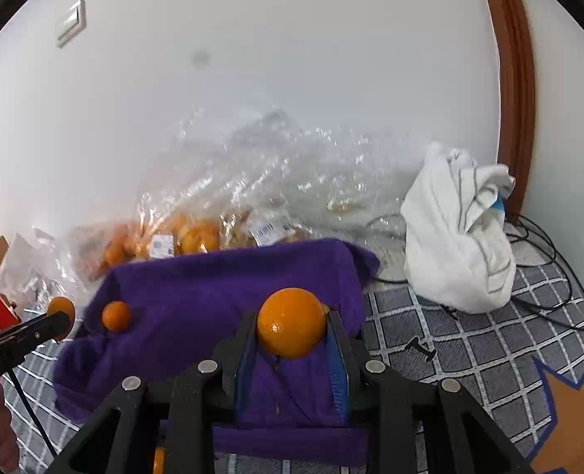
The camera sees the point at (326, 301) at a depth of 24.8 cm.
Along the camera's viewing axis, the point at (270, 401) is 17.3 cm out.
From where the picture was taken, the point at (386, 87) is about 33.5 cm away.
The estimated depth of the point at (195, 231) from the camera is 37.0 cm.
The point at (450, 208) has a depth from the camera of 21.6 cm.
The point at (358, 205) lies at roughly 35.2 cm from the camera.
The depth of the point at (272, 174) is 35.4 cm.
